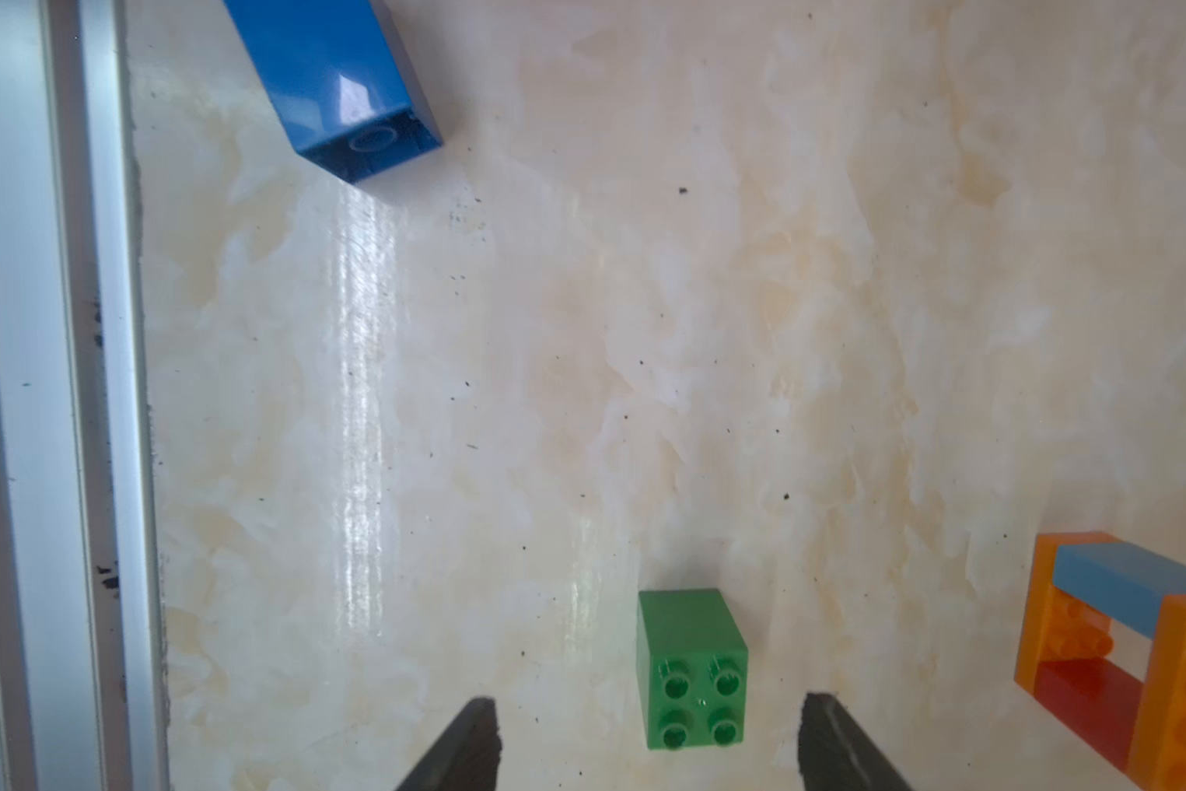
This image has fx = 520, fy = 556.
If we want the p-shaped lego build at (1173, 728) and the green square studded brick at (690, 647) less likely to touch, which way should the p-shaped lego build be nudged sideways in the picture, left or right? right
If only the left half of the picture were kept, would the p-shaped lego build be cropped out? yes
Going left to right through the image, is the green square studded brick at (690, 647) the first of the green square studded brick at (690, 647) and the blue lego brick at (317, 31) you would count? no
